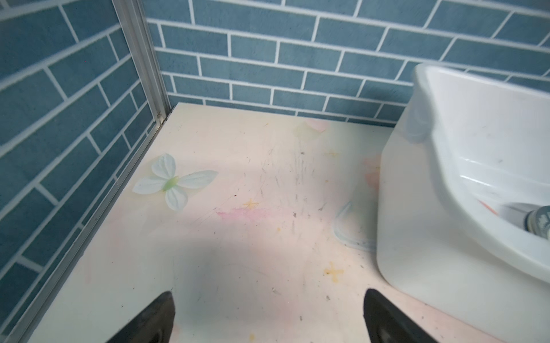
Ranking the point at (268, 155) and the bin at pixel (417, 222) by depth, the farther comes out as the point at (268, 155).
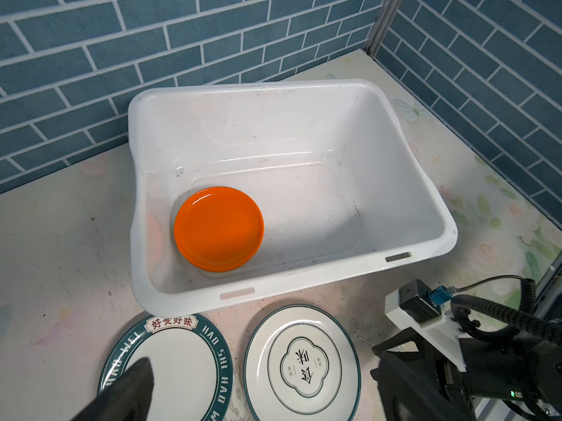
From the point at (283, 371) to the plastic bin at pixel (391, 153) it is 37.8 cm.
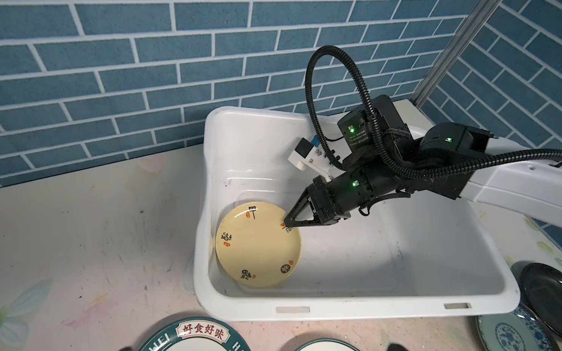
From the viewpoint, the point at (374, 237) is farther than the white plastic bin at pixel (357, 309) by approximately 24.3 cm.
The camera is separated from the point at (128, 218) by 42.5 cm.
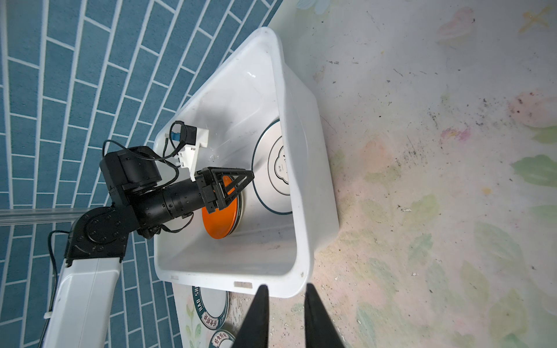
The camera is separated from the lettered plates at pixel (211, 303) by 53.7 cm.
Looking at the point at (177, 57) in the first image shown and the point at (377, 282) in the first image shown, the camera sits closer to the point at (377, 282) in the first image shown.
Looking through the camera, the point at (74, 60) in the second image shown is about 34.8 cm away.
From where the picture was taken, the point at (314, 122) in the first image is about 43.7 cm away.
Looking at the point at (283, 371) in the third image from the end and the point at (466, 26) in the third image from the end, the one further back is the point at (466, 26) in the third image from the end.
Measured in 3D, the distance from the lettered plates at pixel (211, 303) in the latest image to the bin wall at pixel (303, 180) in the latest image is 49.9 cm.
